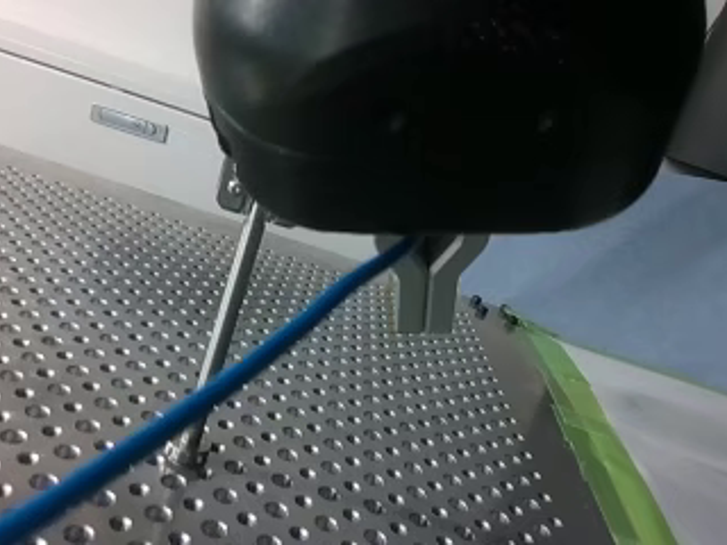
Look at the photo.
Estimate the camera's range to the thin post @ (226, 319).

25.7 centimeters

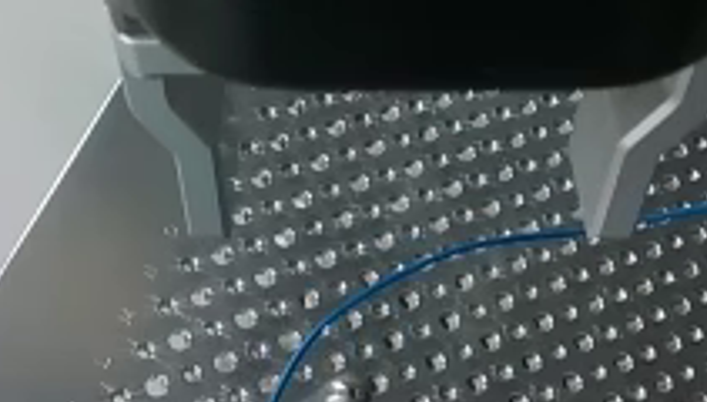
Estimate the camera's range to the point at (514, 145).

48.6 centimeters

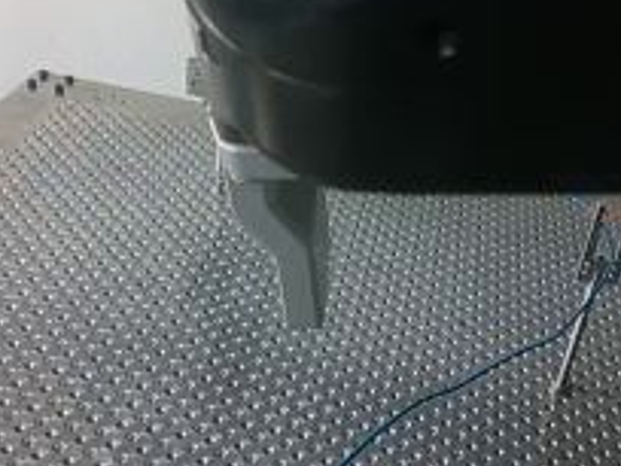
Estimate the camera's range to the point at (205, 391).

67.4 centimeters

